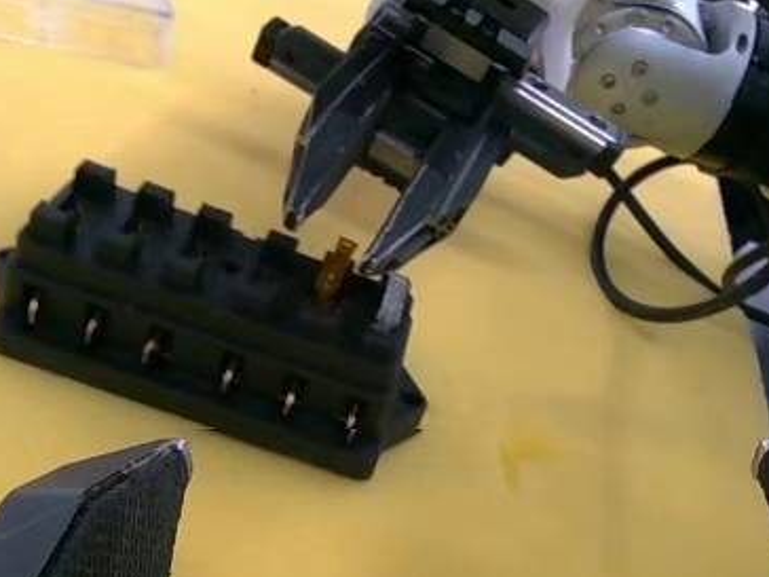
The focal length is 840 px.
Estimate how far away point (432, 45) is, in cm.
23.3
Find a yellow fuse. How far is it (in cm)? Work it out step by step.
Position in the image: (336, 265)
Opposite edges: (320, 300), (347, 240)
Apparent span = √((347 - 320)² + (300 - 240)²) = 66 px
Actual span ≈ 1.6 cm
Depth = focal length × actual span / apparent span = 840 × 1.6 / 66 = 20.4 cm
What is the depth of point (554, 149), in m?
0.24
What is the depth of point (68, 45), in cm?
32.3
